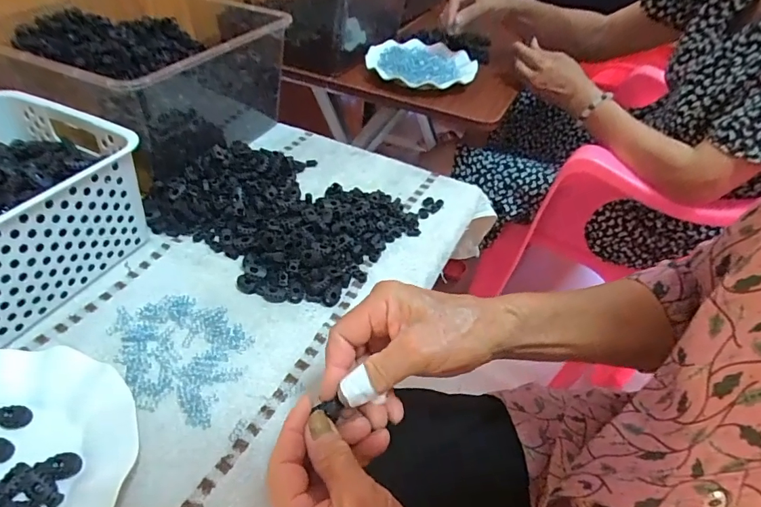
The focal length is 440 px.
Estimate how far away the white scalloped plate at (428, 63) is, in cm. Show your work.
Edge pixels: (364, 56), (477, 73)
Actual size ~ 19.7 cm
Size in pixels = sqrt((477 - 364)**2 + (73 - 56)**2) = 114 px
Distance = focal length * actual size / size in pixels = 440 * 19.7 / 114 = 76.0 cm
